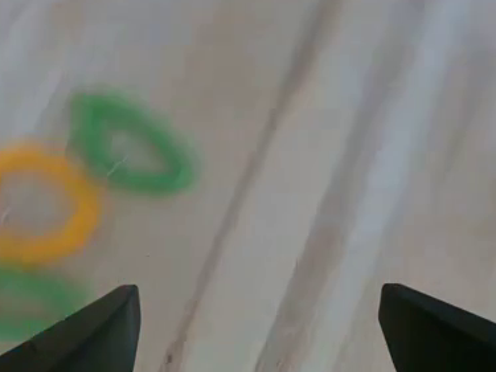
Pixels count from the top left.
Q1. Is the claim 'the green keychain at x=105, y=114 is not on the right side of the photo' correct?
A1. Yes

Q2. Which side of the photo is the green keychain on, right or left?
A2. Left

